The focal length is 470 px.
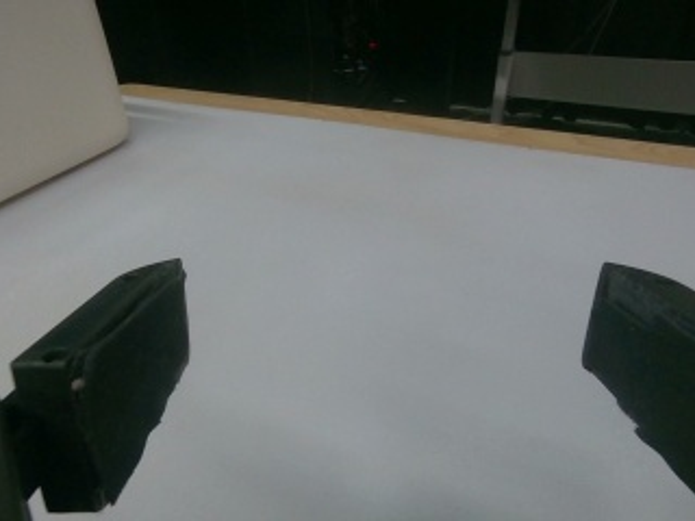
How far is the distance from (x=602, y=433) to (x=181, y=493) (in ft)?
0.546

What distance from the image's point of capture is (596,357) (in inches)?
3.58

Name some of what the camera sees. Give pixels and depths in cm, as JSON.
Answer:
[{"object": "bare mat", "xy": [368, 218], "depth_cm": 32.6}]

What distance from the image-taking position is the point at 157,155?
430mm

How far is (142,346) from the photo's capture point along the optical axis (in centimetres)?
7.5

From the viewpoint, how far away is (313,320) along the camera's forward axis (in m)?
0.248

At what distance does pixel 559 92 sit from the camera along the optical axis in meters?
1.608

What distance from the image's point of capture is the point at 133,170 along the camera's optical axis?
16.02 inches

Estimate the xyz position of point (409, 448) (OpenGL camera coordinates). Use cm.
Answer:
(2.5, -7.5, -18.8)

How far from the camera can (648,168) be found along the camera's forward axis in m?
0.365

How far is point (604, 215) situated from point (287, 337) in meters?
0.225

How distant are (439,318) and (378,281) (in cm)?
4.4

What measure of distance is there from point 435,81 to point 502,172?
1.517m

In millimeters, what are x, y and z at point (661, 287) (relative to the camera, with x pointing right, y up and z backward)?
(52, -5, -79)

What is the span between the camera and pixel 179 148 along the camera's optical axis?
0.441 meters

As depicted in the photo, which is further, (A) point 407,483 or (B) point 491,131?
(B) point 491,131

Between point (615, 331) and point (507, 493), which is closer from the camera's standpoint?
point (615, 331)

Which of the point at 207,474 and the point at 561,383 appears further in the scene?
the point at 561,383
